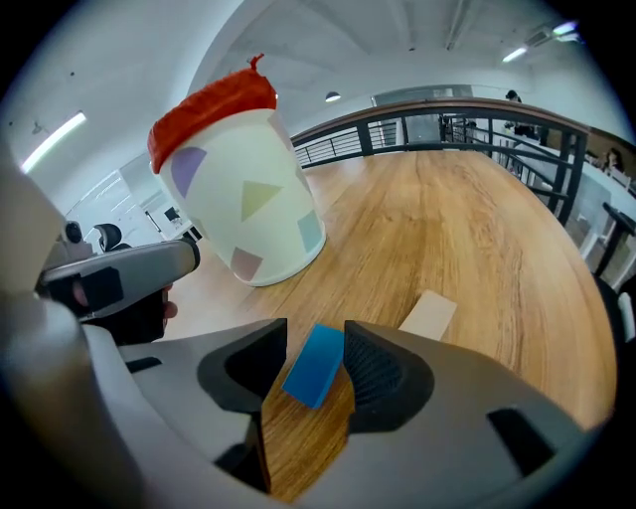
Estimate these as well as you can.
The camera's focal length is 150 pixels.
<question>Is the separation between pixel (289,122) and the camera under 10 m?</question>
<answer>yes</answer>
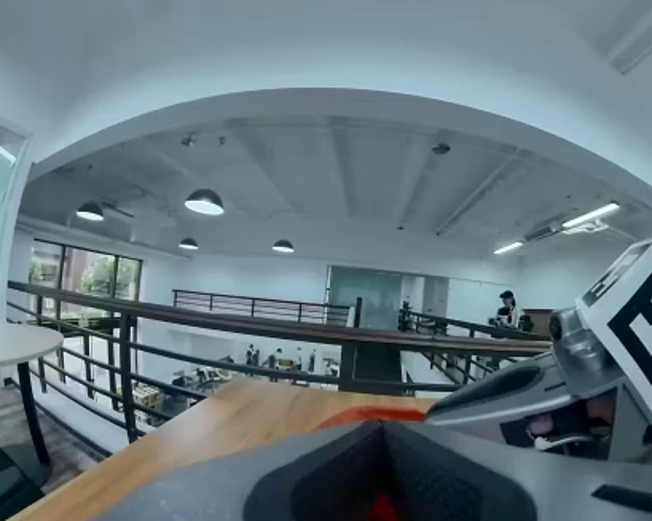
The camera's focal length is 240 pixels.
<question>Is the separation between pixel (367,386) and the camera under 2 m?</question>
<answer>yes</answer>
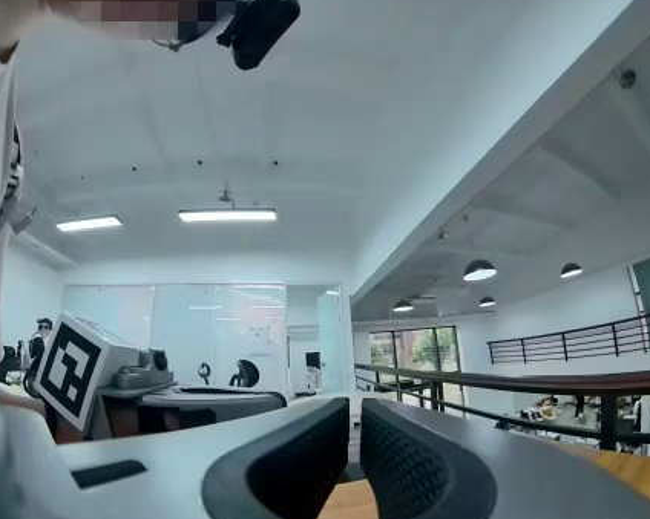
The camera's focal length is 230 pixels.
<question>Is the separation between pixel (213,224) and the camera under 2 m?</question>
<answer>no</answer>
